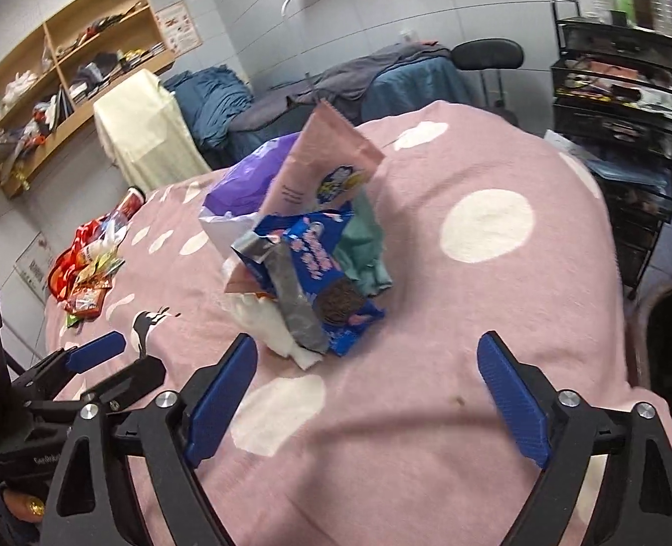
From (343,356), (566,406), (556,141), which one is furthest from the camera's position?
(556,141)

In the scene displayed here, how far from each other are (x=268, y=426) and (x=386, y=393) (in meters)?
0.078

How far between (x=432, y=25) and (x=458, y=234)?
138.5 cm

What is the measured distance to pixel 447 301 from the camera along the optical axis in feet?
0.572

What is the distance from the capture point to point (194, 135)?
1.778 metres

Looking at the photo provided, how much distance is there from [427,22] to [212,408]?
1555 mm

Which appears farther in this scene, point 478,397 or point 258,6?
point 258,6

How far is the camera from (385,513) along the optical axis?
0.313 ft

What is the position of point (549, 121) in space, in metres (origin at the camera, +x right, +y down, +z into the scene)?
(0.865, -0.620, 0.921)

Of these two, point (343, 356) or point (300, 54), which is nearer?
point (343, 356)

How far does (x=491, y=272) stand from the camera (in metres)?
0.166

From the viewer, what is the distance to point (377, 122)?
41.5 centimetres

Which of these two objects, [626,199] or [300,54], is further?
[300,54]

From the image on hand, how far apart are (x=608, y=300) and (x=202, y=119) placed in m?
2.218

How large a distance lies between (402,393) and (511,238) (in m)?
0.123

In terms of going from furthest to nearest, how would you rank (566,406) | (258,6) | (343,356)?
(258,6) → (343,356) → (566,406)

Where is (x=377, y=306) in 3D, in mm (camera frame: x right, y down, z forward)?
(30, 25, 224)

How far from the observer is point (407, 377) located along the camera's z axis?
133 mm

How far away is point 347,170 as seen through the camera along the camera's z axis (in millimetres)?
205

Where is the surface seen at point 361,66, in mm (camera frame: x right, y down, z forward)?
(70, -697, 869)

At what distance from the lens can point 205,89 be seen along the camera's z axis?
1965mm

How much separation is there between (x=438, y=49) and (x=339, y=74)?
45.2cm

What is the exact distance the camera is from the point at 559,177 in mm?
201
